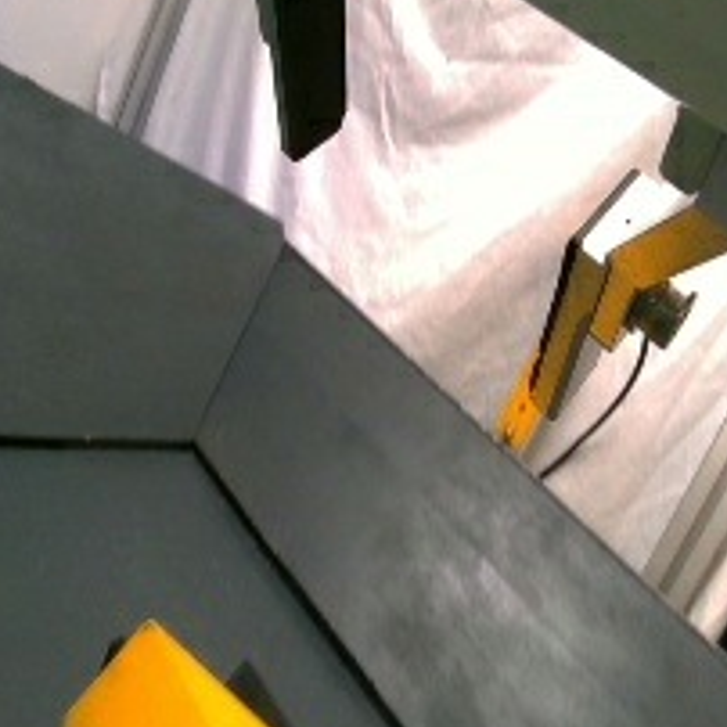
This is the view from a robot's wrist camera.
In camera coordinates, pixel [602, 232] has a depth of 14.0 cm.
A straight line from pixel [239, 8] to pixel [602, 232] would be 90.4 cm long.
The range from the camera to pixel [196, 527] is 45.3 cm.
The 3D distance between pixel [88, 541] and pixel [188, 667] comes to 23.6 cm.
